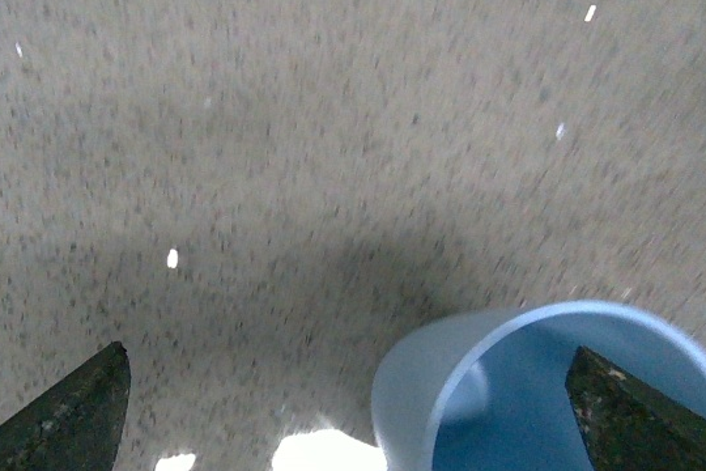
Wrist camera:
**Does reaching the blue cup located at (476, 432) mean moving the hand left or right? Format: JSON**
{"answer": "right"}

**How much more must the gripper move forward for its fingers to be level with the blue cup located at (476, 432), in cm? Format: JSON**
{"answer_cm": 7}

